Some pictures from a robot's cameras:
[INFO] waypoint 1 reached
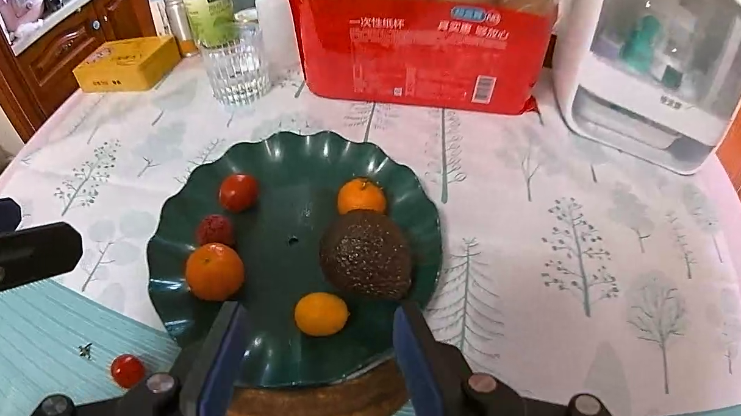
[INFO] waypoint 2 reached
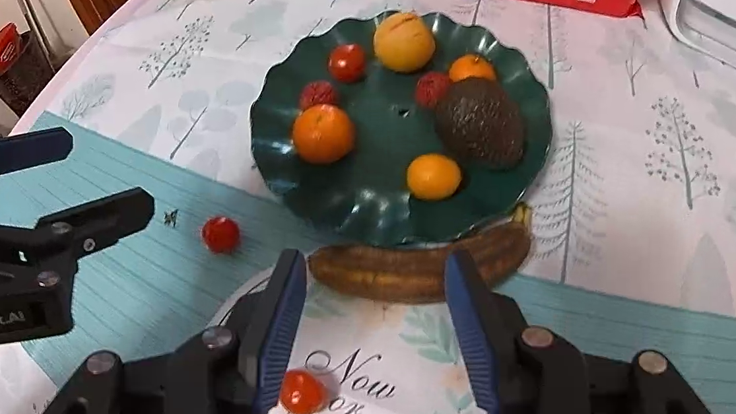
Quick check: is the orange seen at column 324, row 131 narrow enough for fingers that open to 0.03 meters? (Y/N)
N
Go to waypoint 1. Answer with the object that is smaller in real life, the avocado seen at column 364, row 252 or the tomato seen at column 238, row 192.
tomato
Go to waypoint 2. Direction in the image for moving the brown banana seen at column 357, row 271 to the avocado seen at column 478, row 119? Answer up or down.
up
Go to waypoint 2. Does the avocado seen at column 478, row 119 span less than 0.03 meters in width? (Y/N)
N
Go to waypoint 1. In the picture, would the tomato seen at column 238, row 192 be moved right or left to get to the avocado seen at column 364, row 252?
right
